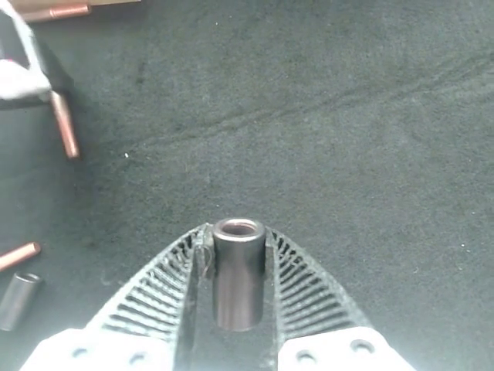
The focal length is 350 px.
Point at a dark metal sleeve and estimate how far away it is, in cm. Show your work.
Location: (238, 270)
Endpoints: (239, 219), (239, 331)
Size in pixels = 331 − 219 = 112 px
Real size ≈ 4.1 cm
Distance = focal length × real size ÷ size in pixels = 350 × 4.1 ÷ 112 = 12.8 cm
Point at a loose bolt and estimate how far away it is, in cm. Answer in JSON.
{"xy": [17, 256], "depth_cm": 23.3}
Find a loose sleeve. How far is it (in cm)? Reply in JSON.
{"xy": [17, 300], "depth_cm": 22.0}
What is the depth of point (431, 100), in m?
0.222
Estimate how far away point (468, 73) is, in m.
0.222
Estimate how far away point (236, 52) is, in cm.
25.2
